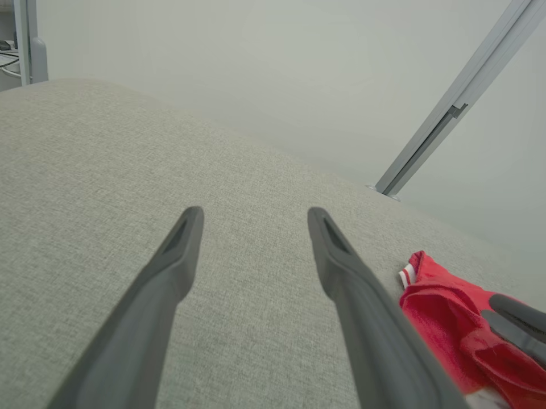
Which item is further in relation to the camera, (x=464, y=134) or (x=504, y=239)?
(x=504, y=239)

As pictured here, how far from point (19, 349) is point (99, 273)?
54 mm

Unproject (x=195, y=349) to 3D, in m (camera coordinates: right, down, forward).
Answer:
(-0.046, 0.087, 0.166)

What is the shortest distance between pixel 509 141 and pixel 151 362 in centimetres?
81.9

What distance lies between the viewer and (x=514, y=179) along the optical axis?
67.3 centimetres

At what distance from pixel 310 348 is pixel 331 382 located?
0.077ft

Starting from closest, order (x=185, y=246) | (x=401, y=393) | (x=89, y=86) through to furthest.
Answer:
(x=401, y=393), (x=185, y=246), (x=89, y=86)

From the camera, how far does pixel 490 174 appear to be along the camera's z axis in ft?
2.227

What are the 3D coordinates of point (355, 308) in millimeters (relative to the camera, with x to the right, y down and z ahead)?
(20, 26, 69)

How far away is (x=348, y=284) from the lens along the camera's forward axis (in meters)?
0.074

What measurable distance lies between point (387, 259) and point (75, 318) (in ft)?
0.895

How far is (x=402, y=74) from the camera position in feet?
1.941

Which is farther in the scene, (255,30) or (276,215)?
(255,30)

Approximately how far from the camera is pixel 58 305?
0.507 ft

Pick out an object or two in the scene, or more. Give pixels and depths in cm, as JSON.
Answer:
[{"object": "garment", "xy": [442, 318], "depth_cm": 22.0}]

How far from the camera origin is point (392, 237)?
0.339 metres

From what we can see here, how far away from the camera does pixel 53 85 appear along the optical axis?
35.5cm

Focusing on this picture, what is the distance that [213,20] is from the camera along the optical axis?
1.948ft
